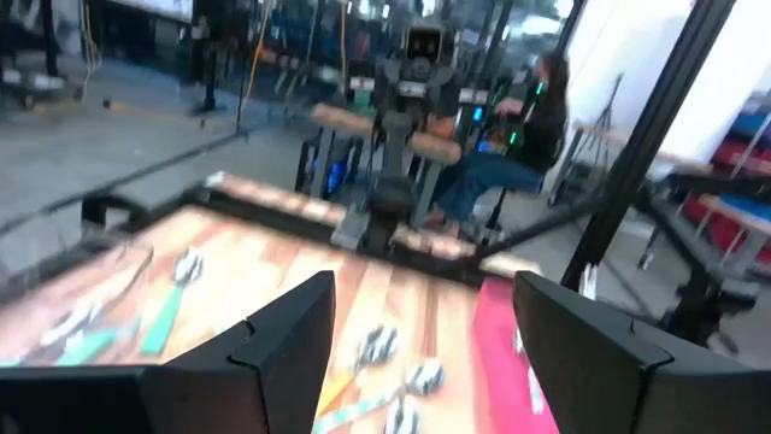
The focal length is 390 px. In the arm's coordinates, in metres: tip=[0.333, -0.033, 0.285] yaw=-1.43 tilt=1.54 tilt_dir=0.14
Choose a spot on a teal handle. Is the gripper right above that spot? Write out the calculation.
Teal handle: pixel (157, 336)
Where the gripper would land: below the image
Offset right in the image ≈ -0.199 m
Offset up in the image ≈ 0.252 m
Image right, in the arm's axes = (cos(yaw), sin(yaw)) = (cos(-1.43), sin(-1.43)) = (0.140, -0.990)
Image up, in the arm's axes = (-sin(yaw), cos(yaw)) = (0.990, 0.140)
Move = offset right × image right + offset up × image up = -0.199 × (0.140, -0.990) + 0.252 × (0.990, 0.140) = (0.222, 0.232) m
Goal = tip + move = (0.333, -0.033) + (0.222, 0.232) = (0.555, 0.199) m
Distance to move = √(0.222² + 0.232²) = 0.321 m
Lined up (within 0.02 m)? 0.321 ≥ 0.02, so no
